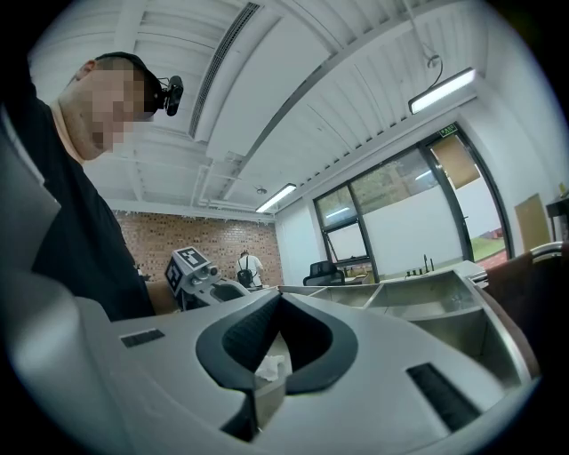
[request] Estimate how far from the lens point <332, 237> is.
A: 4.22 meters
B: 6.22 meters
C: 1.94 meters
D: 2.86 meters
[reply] D
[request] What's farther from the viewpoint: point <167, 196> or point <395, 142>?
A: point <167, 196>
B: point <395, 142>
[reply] A
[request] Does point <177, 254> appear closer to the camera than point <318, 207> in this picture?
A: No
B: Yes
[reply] B
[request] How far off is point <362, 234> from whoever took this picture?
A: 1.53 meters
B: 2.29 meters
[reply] B
